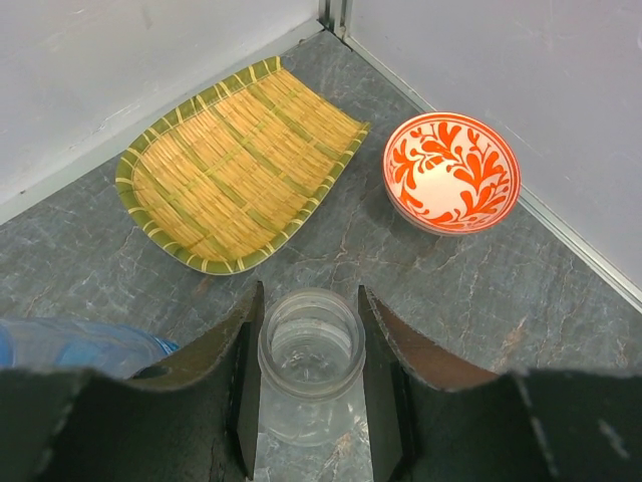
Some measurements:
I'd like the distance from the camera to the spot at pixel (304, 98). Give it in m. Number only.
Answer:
0.388
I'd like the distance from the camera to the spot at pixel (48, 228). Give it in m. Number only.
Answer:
0.355
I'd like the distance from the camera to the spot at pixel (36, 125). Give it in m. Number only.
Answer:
0.348
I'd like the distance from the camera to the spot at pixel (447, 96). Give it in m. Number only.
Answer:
0.438
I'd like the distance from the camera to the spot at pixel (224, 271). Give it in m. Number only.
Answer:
0.309
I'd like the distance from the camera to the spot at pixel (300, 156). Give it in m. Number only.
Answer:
0.372
